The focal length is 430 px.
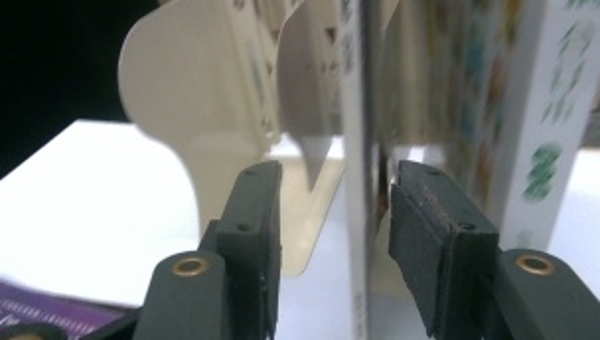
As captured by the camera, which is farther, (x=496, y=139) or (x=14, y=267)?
(x=14, y=267)

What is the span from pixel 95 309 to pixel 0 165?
4.059 ft

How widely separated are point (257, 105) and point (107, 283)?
19.3 centimetres

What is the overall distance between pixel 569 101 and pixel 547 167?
2.2cm

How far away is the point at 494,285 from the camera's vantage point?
0.231 feet

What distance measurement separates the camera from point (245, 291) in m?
0.074

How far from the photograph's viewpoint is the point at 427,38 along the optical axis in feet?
0.941

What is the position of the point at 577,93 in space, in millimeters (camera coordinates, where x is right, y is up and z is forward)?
(73, 20, 113)

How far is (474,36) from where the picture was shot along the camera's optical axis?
0.587ft

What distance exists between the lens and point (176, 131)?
0.298 metres

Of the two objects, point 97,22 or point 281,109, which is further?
point 97,22

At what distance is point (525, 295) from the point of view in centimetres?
6.2

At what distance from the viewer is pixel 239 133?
0.381 m

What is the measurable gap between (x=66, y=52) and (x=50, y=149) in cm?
110.1

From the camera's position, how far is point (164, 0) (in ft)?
5.557

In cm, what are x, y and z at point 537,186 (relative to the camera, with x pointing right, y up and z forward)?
(7.4, -0.5, 13.3)

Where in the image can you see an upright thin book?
(358,127)

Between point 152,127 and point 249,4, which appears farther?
point 249,4
